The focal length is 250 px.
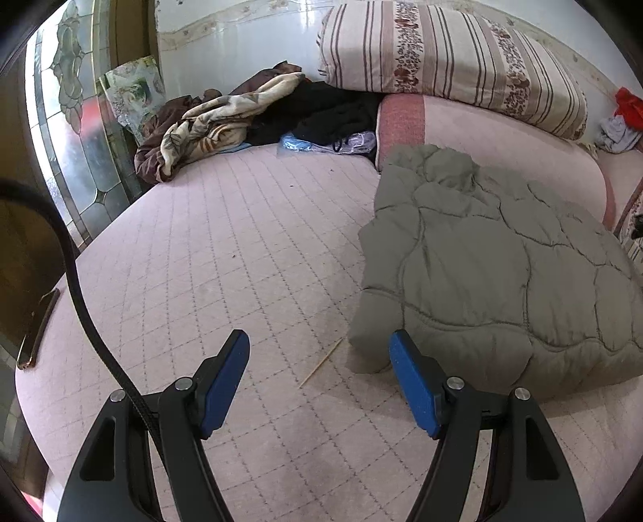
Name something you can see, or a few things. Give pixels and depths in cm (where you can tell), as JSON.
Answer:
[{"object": "thin stick", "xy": [322, 361], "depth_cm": 20.5}, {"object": "pink quilted bed", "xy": [225, 249], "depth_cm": 31.8}, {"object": "grey-green quilted jacket", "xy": [494, 265], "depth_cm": 14.7}, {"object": "phone", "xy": [38, 325]}]

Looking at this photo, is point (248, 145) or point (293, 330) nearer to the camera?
point (293, 330)

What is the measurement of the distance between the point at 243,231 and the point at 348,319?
0.677 feet

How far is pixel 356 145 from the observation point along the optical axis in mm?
555

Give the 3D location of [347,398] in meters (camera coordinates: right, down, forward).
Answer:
(0.022, 0.105, 0.181)

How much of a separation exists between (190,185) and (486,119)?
2.342 ft

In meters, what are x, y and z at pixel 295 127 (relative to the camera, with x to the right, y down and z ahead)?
(-0.068, -0.383, 0.590)

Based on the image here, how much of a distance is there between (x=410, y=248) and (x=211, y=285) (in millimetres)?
219

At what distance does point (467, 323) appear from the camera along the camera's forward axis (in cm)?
13.0

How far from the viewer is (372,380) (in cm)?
19.2

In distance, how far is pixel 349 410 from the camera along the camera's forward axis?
0.569 feet

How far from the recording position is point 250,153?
1.882ft

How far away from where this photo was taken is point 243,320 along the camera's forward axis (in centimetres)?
23.6

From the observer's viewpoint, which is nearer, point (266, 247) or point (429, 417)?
point (429, 417)

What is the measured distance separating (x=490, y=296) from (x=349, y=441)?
145 mm

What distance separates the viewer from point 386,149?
1.728ft

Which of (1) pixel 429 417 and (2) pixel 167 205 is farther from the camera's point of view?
(2) pixel 167 205

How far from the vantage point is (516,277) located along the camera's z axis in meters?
0.14
